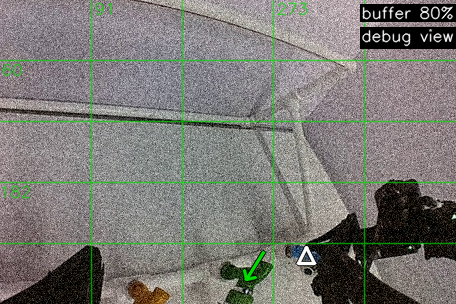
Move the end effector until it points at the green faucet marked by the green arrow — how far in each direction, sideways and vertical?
4.6 centimeters right; 23.8 centimeters down.
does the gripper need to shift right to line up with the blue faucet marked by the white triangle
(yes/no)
Yes.
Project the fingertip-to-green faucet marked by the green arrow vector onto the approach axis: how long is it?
13.6 centimeters.
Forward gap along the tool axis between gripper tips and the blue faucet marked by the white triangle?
20.7 centimeters.
